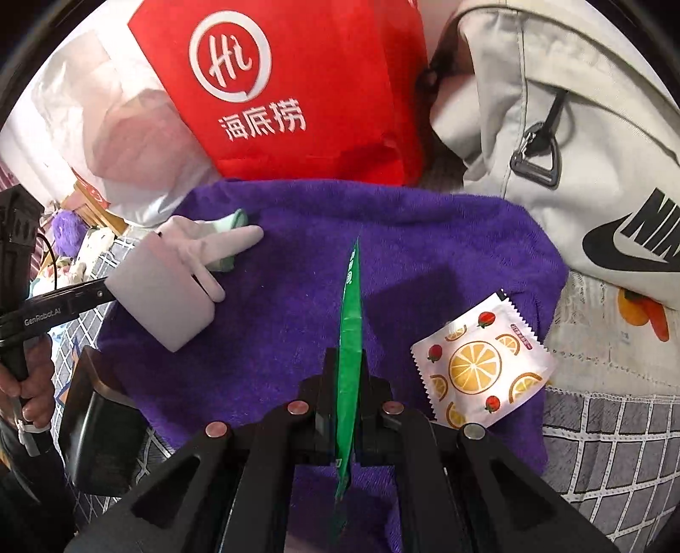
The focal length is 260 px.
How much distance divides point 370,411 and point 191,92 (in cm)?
27.5

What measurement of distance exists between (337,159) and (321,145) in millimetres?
17

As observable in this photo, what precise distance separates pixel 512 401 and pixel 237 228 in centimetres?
22.7

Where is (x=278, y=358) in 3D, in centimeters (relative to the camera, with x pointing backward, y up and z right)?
(-16.2, -4.5, -4.4)

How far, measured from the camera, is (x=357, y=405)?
81 mm

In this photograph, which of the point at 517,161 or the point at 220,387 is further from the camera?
the point at 220,387

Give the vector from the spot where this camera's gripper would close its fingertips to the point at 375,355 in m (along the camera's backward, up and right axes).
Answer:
(-0.020, -0.002, 0.016)

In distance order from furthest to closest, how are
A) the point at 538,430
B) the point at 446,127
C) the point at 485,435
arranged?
the point at 446,127 > the point at 538,430 > the point at 485,435

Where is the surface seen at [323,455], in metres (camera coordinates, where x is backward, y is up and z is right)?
(-0.066, -0.049, -0.007)

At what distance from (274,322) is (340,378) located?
0.337ft

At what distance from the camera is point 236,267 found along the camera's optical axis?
0.688ft

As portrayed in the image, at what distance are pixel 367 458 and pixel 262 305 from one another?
5.62 inches

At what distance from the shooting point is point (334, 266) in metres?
0.188

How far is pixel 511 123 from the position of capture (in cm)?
11.4

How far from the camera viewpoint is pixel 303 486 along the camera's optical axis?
0.366 feet

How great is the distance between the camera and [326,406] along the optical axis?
0.079 metres

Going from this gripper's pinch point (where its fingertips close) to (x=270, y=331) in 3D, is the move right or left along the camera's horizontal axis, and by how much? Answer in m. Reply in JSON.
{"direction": "left", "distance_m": 0.053}

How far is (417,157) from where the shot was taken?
7.31 inches

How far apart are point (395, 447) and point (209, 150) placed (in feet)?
1.010

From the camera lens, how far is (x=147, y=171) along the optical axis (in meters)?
0.221

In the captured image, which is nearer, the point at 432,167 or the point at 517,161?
the point at 517,161

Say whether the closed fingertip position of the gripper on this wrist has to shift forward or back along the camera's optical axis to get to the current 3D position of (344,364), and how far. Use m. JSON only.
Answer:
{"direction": "back", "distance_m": 0.042}

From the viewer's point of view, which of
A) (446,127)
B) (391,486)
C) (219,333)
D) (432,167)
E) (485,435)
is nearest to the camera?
(485,435)

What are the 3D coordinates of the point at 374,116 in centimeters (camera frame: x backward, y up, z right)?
(-14.3, 11.2, 1.9)

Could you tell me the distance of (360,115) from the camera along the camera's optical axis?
145 millimetres

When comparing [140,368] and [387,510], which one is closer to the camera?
[387,510]

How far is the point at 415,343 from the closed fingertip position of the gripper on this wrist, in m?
0.042
